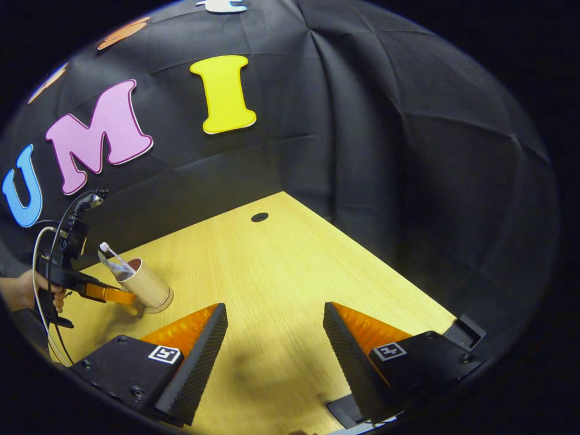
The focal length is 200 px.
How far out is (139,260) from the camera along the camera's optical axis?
294 mm

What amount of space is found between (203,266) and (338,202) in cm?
49.7

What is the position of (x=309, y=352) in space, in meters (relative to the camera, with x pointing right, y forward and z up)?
(0.034, 0.205, -0.208)

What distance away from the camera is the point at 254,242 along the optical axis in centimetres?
46.3

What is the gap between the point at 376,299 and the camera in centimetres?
26.4

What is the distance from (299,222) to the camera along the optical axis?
1.677 ft

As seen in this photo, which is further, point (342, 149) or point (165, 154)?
point (342, 149)

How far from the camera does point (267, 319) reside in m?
0.265

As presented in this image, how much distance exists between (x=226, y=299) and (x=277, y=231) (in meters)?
0.240

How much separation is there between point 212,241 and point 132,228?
0.322 metres

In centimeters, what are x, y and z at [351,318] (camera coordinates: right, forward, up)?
(4.5, 11.3, -7.8)

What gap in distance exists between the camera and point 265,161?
60.7 cm

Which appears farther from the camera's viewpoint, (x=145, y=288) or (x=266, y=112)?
(x=266, y=112)

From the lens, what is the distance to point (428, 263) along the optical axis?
0.481m

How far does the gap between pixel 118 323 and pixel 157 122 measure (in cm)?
60.1

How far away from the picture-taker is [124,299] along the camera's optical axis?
227 millimetres

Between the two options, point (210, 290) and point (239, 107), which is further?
point (239, 107)

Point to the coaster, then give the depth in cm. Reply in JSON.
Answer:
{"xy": [162, 306], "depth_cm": 29.1}
